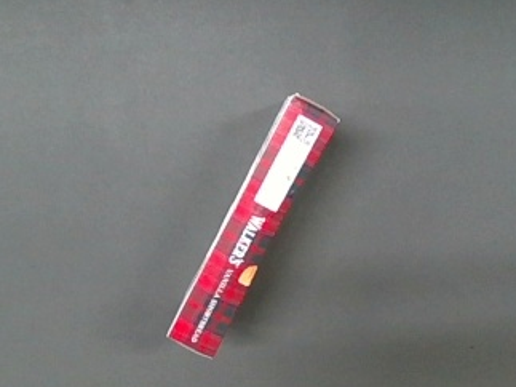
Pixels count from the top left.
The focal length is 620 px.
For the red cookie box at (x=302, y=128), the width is 3.8 centimeters.
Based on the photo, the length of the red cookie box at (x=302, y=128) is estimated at 21.6 centimeters.
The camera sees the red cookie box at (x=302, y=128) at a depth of 45.7 centimeters.
